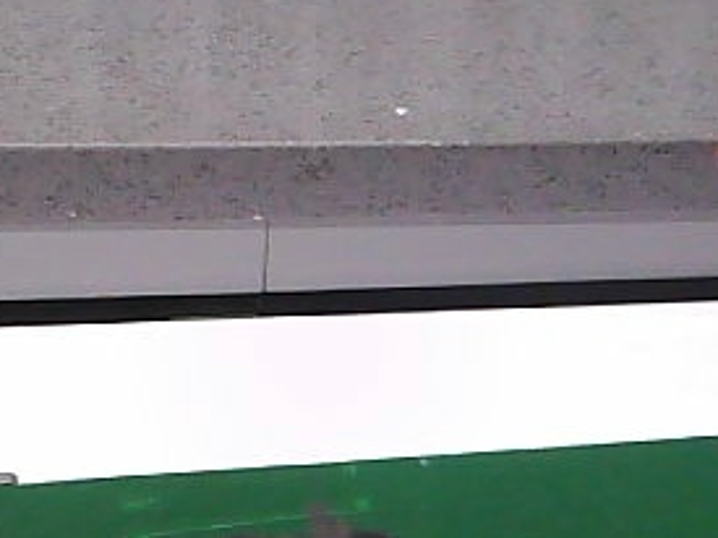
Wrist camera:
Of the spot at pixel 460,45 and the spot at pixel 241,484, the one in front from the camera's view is the spot at pixel 241,484.
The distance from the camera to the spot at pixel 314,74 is 63 cm.
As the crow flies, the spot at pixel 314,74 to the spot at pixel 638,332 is 20 cm.
